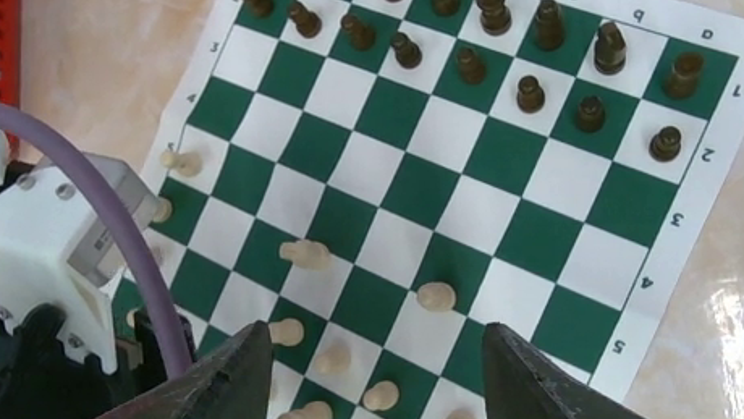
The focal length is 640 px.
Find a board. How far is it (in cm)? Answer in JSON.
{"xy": [560, 233], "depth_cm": 34.8}
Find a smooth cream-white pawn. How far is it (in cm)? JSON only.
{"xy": [437, 295], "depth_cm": 33.7}
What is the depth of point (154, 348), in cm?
24.5
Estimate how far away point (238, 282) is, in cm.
40.2
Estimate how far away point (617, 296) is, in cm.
33.6
